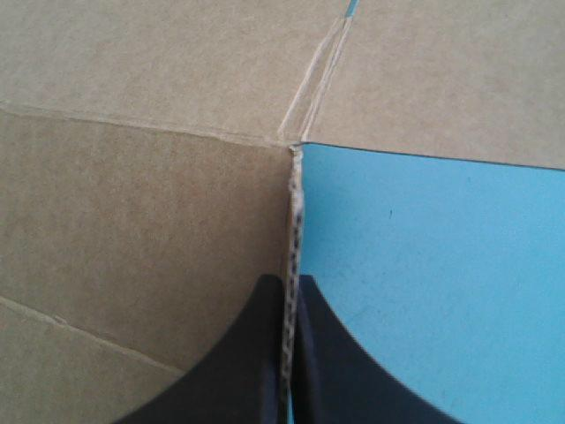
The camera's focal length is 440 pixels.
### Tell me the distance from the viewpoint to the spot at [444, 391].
roughly 362 mm

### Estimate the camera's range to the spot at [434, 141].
roughly 423 mm

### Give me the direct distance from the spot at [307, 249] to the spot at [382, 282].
roughly 72 mm

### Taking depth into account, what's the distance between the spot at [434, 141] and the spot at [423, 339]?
roughly 183 mm

